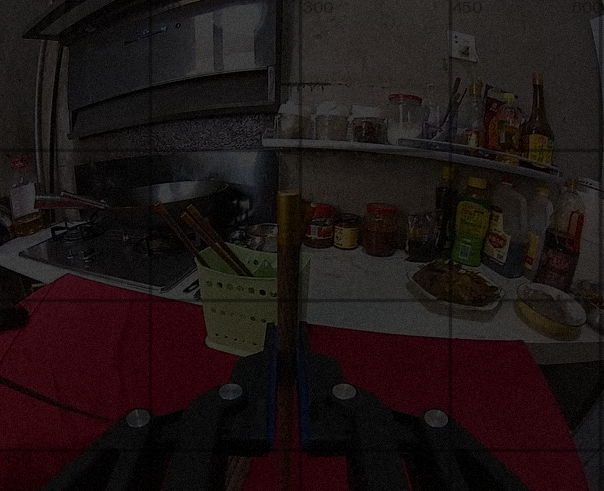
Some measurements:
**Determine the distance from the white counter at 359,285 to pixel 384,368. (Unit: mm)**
Roughly 261 mm.

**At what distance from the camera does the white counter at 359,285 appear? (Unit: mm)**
Roughly 622 mm.

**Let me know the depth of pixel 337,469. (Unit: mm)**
Roughly 228 mm.

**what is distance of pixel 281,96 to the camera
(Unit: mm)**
Roughly 776 mm.

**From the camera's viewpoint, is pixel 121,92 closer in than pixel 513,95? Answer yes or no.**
No.

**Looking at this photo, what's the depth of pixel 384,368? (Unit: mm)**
Roughly 374 mm.

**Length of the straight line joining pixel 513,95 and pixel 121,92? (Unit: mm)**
Roughly 1188 mm.

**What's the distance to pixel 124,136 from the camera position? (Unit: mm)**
Roughly 909 mm.

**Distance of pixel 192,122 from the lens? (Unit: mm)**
Roughly 848 mm.

